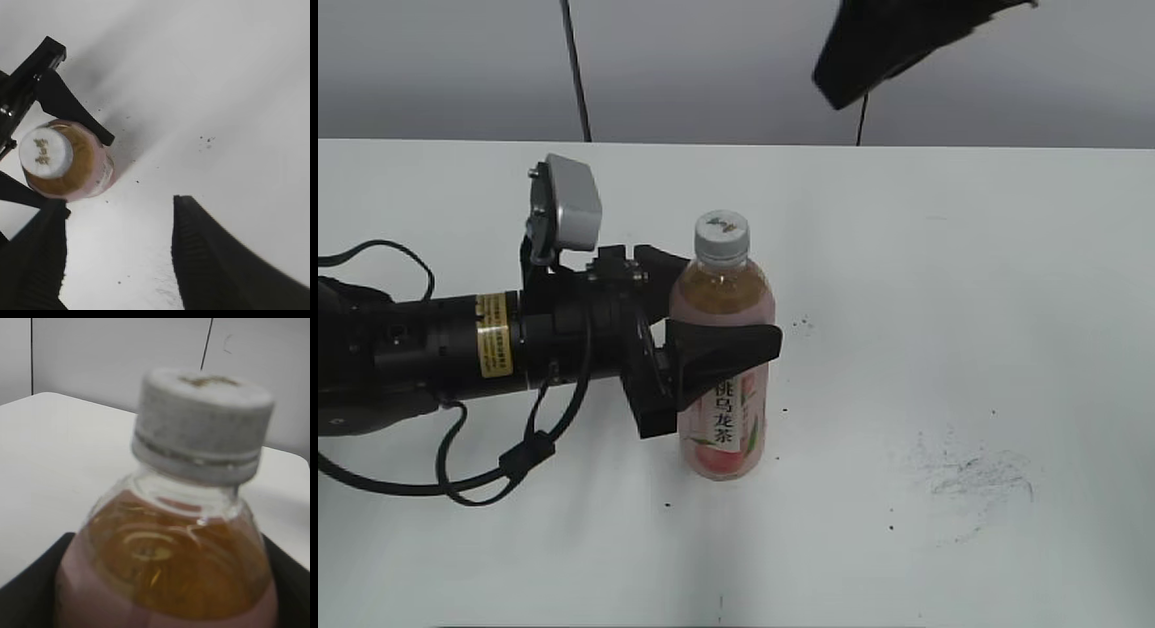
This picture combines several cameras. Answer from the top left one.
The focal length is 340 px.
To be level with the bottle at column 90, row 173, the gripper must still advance 10.3 cm.
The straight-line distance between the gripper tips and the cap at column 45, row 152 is 9.1 cm.
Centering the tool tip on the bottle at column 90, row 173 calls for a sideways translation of 1.8 cm left.
